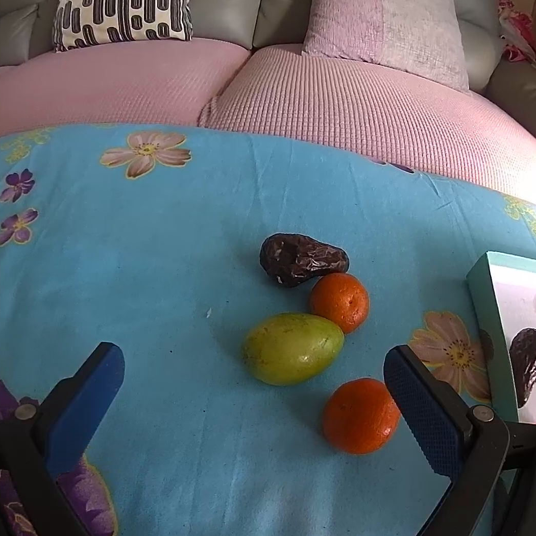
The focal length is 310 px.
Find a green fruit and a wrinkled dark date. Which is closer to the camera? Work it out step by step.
Green fruit: pixel (290, 348), depth ≈ 14.4 cm
Wrinkled dark date: pixel (290, 258), depth ≈ 18.0 cm
Compare the depths: 14.4 < 18.0
Closer: green fruit
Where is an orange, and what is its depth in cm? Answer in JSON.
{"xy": [361, 417], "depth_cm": 12.2}
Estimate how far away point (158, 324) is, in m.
0.176
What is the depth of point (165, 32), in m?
0.580
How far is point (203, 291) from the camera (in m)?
0.193
